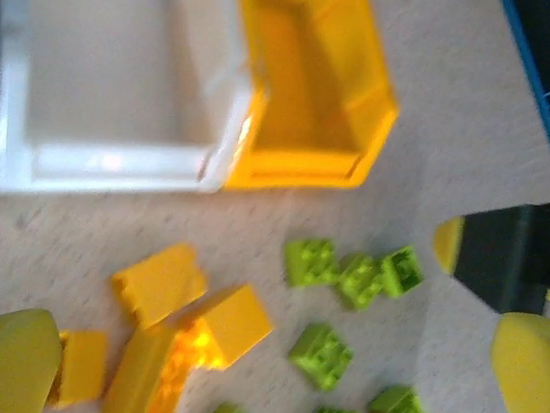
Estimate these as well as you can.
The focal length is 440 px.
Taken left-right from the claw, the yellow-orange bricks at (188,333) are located 4.7 centimeters left.
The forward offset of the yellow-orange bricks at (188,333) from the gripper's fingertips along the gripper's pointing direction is 10.8 centimeters.
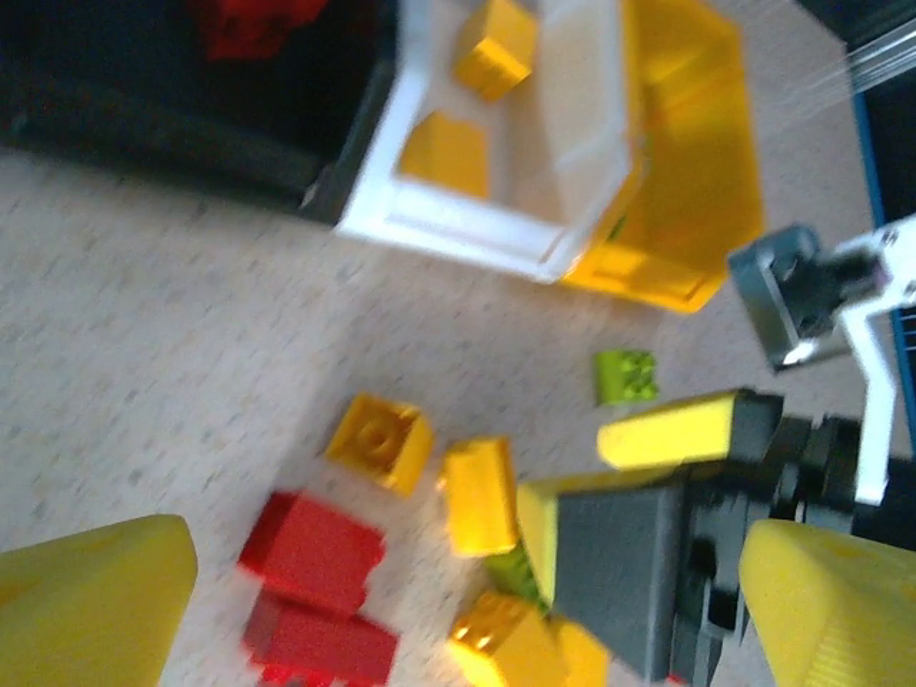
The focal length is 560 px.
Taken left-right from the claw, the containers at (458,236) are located 0.4 centimeters left.
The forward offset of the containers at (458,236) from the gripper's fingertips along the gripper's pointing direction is 17.8 centimeters.
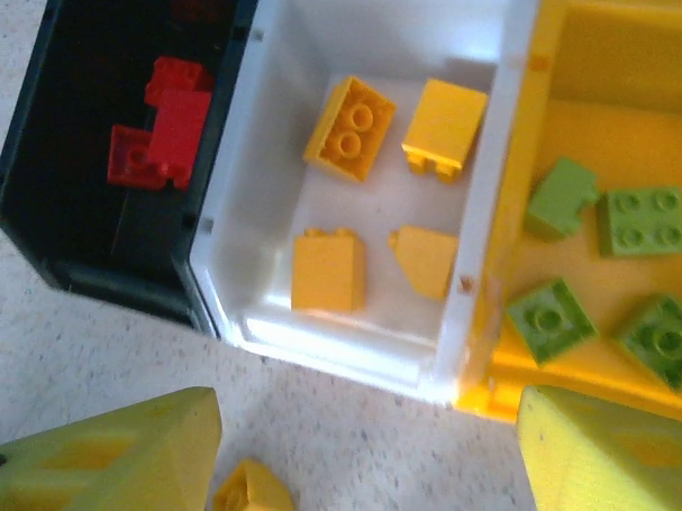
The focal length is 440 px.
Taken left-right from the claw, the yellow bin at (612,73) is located 11.4 centimeters right.
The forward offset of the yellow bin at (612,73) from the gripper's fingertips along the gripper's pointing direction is 14.9 centimeters.
